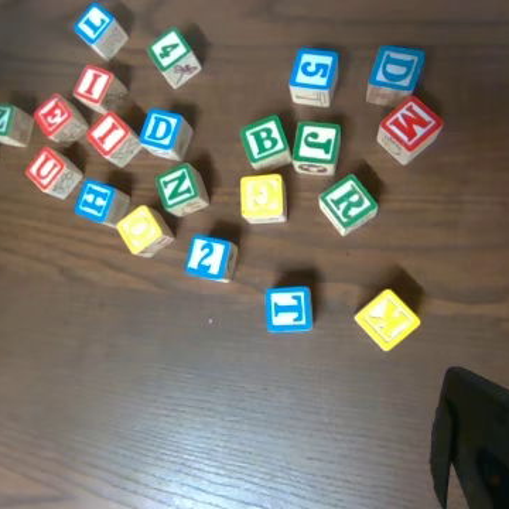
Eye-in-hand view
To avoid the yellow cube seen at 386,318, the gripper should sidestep left.
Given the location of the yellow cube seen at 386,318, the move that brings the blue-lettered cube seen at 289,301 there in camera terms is 6.0 cm to the right, 0.9 cm down and 1.9 cm back.
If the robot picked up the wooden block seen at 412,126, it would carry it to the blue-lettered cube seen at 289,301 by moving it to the left in the frame.
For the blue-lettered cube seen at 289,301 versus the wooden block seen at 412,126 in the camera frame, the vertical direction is down.
